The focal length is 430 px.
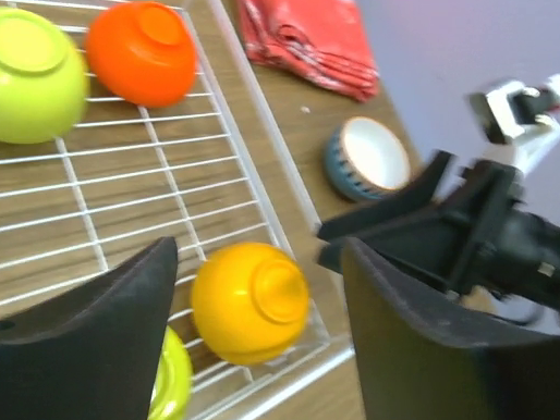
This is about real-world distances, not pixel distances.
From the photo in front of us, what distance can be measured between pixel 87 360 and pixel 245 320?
0.27 metres

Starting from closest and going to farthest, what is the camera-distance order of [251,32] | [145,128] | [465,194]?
[465,194] → [145,128] → [251,32]

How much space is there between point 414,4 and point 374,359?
0.78 m

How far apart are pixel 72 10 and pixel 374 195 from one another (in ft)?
1.37

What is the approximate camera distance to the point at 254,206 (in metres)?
0.50

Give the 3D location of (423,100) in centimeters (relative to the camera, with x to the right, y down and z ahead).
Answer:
(26.0, -19.9, 76.8)

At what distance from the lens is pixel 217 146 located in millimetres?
503

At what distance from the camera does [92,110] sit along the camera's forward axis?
42.9 cm

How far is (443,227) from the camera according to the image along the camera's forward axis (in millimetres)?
259

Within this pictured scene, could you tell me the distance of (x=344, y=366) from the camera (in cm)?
49.3

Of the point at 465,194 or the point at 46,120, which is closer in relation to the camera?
the point at 465,194

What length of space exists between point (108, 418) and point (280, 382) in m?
0.37

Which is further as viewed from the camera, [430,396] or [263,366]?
[263,366]

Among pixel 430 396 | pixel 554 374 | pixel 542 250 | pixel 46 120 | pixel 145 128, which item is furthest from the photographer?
pixel 145 128

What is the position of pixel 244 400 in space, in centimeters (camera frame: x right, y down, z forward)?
(-3.4, 18.3, 41.2)

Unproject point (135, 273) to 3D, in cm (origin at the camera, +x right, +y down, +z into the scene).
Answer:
(-3.7, 1.6, 11.1)

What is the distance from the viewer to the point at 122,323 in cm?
10.1

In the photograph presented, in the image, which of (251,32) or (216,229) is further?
(251,32)

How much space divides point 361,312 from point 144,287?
0.06 m

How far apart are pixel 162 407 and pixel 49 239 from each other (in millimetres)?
183

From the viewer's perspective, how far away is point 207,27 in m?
0.57

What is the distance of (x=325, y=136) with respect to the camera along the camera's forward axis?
62.1 centimetres

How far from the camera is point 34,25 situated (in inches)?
12.48
